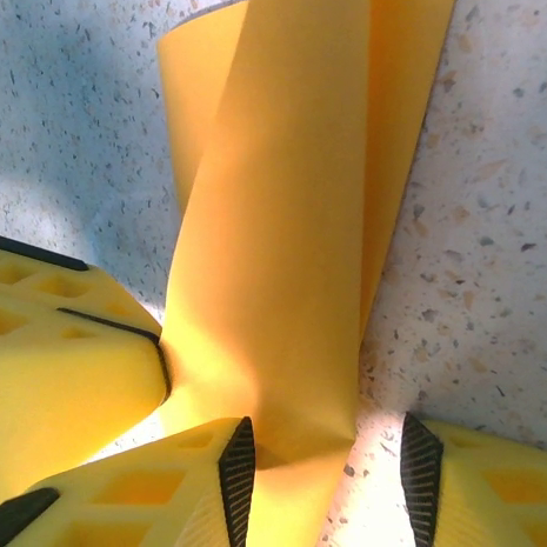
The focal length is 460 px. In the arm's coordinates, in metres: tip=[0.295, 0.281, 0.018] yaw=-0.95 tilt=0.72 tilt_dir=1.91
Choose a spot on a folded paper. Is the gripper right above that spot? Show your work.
Folded paper: pixel (287, 241)
Where the gripper would land: (351, 425)
Error right in the picture ≈ -0.012 m
Error up in the picture ≈ 0.038 m
Picture right, in the arm's axes = (cos(yaw), sin(yaw)) = (cos(-0.95), sin(-0.95)) = (0.582, -0.813)
Picture up, in the arm's axes = (-sin(yaw), cos(yaw)) = (0.813, 0.582)
Move = error right × picture right + error up × picture up = -0.012 × (0.582, -0.813) + 0.038 × (0.813, 0.582) = (0.024, 0.032) m
Goal = tip + move = (0.295, 0.281) + (0.024, 0.032) = (0.319, 0.313) m
Length of the move = √(0.024² + 0.032²) = 0.040 m
Lined up (within 0.02 m)? 0.040 ≥ 0.02, so no
